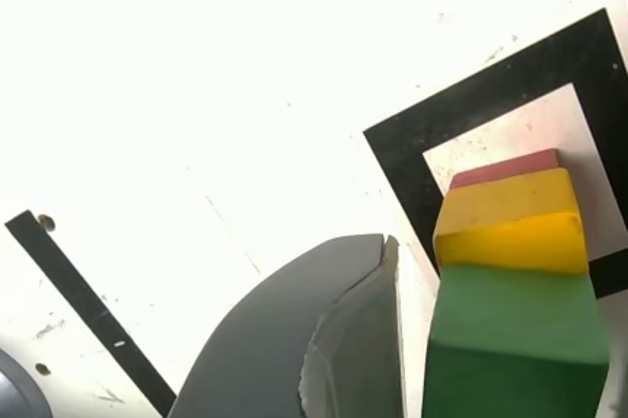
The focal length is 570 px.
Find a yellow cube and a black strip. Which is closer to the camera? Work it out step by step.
Yellow cube: pixel (519, 220), depth ≈ 15.2 cm
Black strip: pixel (24, 226), depth ≈ 28.4 cm
Compare the depths: 15.2 < 28.4
Closer: yellow cube
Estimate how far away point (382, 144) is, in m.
0.229
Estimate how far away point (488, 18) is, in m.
0.200
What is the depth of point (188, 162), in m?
0.249
